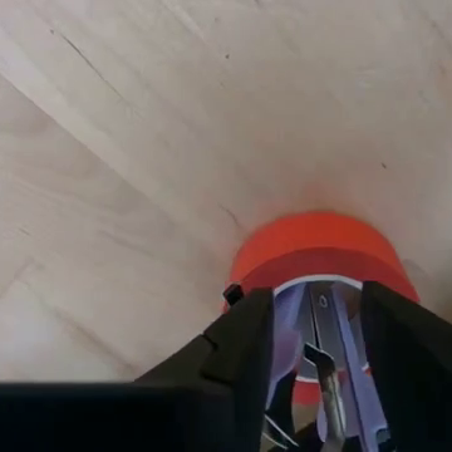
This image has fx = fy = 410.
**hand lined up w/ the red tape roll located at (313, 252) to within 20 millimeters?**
Yes

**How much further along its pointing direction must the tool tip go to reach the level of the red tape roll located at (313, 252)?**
0.3 inches along the approach axis.

